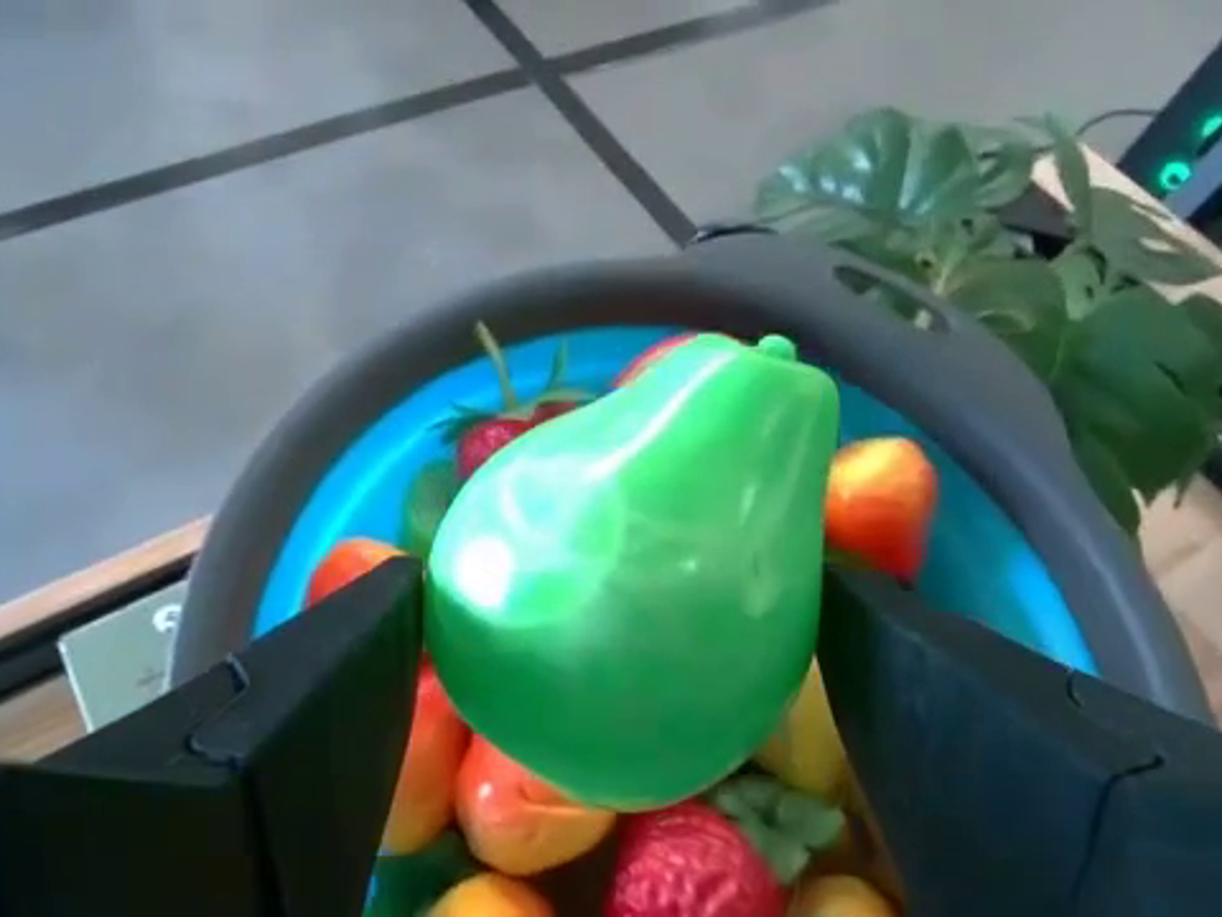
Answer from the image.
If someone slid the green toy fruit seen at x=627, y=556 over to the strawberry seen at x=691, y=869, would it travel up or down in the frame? down
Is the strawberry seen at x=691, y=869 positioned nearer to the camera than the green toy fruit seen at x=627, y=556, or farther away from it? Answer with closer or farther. farther
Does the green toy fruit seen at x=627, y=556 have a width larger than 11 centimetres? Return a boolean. false
